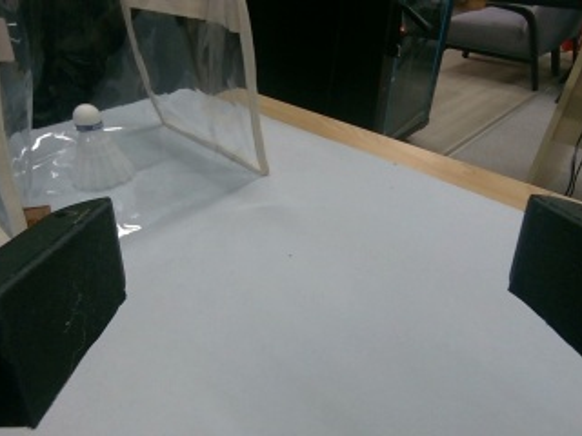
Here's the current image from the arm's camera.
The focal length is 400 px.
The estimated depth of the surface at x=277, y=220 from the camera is 36.9 cm.
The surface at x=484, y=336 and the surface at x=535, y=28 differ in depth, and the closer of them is the surface at x=484, y=336.
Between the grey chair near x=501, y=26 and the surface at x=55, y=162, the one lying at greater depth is the grey chair near x=501, y=26.
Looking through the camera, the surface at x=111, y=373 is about 23.9 cm away.
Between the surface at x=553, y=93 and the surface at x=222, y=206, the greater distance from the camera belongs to the surface at x=553, y=93.
